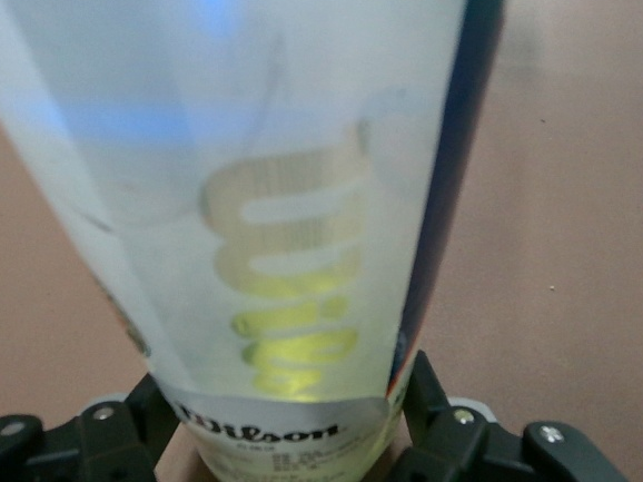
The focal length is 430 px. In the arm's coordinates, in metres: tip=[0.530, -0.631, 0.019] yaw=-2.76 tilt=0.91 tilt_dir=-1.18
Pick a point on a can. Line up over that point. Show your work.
Can: at (276, 204)
Where the gripper would land: (300, 403)
Error right in the image ~ 0.006 m, after correcting for the viewing angle (in raw pixels, the point is left of the landing spot)
Error up in the image ~ -0.027 m, after correcting for the viewing angle (in raw pixels, the point is above the landing spot)
Image right, in the arm's axes = (cos(yaw), sin(yaw)) = (cos(-2.76), sin(-2.76)) = (-0.928, -0.372)
Image up, in the arm's axes = (-sin(yaw), cos(yaw)) = (0.372, -0.928)
Move = error right * image right + error up * image up = 0.006 * (-0.928, -0.372) + (-0.027) * (0.372, -0.928) = (-0.016, 0.023) m
New position = tip + move = (0.530, -0.631) + (-0.016, 0.023) = (0.514, -0.608) m
Length of the move = sqrt((-0.016)**2 + 0.023**2) = 0.028 m
Lined up already (within 0.02 m)? 0.028 >= 0.02, so no
